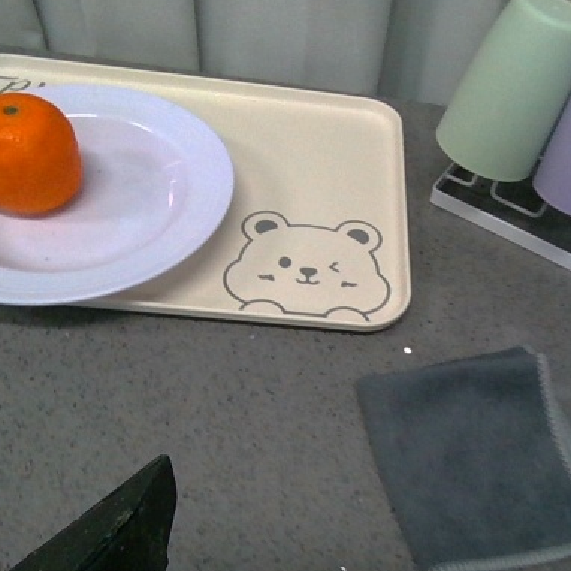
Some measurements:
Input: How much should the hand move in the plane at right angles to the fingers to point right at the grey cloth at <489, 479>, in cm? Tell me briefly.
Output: The offset is 6.5cm right and 16.8cm down.
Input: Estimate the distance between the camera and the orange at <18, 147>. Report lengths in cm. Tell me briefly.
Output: I'd say 37.1cm.
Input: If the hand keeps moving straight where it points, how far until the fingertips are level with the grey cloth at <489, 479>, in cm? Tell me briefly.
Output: It's 17.6cm.
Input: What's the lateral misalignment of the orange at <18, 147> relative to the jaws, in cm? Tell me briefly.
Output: 22.4cm left, roughly.
